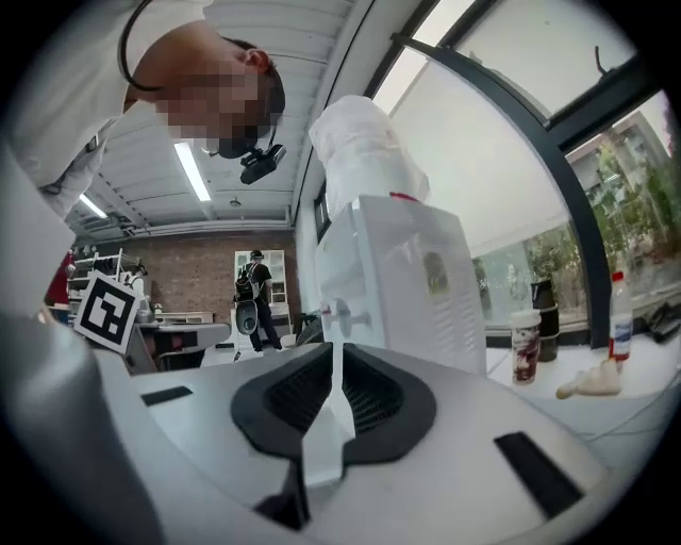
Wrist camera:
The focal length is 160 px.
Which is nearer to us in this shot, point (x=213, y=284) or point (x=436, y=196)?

point (x=436, y=196)

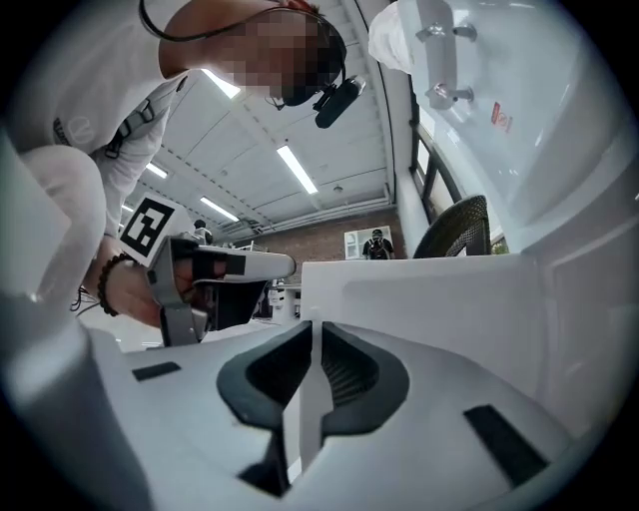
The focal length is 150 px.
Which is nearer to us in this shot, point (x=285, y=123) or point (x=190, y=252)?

point (x=190, y=252)

